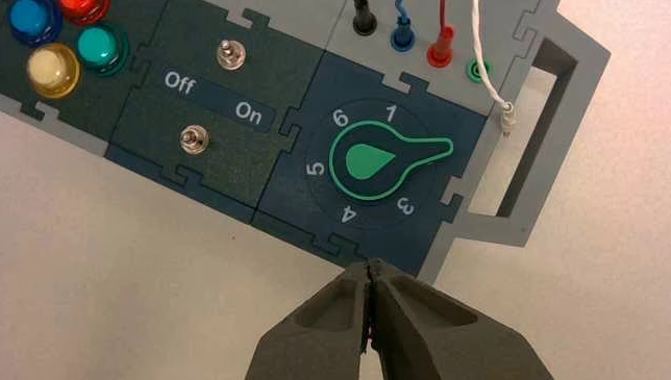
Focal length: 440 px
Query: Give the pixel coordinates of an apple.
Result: Not in the image
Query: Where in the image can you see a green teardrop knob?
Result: (374, 162)
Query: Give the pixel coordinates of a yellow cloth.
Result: Yellow cloth not found
